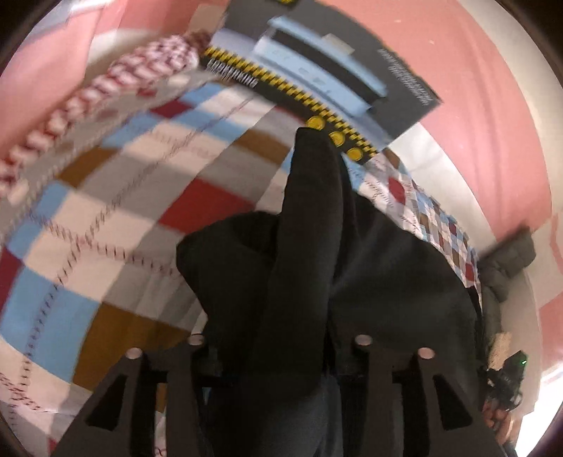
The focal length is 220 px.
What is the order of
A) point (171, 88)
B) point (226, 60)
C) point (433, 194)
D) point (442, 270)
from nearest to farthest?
point (442, 270), point (171, 88), point (226, 60), point (433, 194)

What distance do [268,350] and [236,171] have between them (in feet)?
0.662

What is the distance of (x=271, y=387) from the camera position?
74 mm

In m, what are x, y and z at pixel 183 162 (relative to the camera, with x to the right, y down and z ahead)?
(-0.099, -0.083, 0.200)

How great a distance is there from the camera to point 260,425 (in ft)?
0.211

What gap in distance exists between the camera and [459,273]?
0.596 metres

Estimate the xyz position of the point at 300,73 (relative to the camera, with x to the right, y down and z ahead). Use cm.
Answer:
(4.0, -30.3, 30.1)

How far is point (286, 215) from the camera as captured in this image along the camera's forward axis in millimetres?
125

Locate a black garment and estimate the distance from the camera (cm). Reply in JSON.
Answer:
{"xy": [310, 266], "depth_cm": 11.0}

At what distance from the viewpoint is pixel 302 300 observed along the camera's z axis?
101 millimetres

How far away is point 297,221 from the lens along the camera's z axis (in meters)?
0.123

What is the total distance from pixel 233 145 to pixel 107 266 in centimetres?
20.2

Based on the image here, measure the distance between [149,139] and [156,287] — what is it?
0.531 feet

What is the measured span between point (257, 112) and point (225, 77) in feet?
0.402

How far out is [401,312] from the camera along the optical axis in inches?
5.91

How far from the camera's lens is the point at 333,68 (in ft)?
0.911

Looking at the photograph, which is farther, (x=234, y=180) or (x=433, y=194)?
(x=433, y=194)

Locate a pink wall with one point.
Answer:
(485,91)

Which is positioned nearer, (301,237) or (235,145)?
(301,237)

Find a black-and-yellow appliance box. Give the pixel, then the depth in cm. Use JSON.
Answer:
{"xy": [337, 70], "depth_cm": 27.9}
